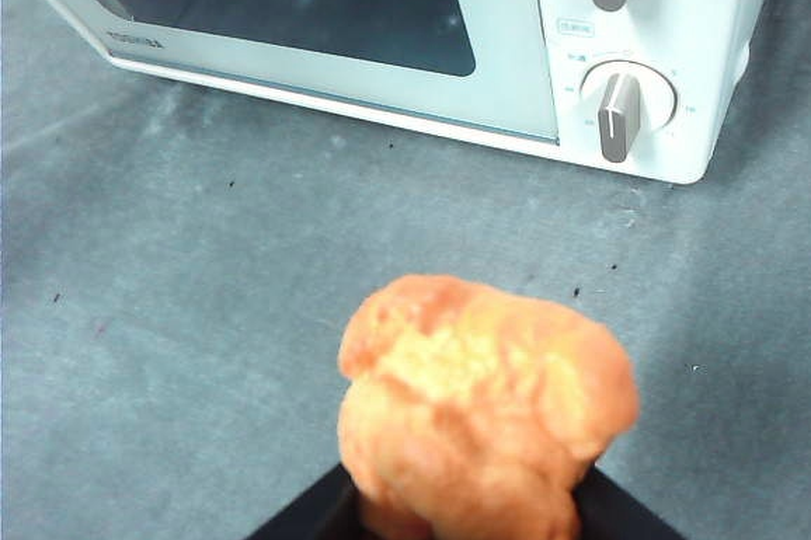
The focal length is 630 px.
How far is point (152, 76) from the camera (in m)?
0.428
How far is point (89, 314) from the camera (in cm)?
36.3
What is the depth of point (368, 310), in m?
0.120
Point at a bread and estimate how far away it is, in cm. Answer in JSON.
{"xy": [483, 417], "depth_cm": 10.3}
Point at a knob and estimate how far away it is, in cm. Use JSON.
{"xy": [619, 104], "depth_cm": 22.4}
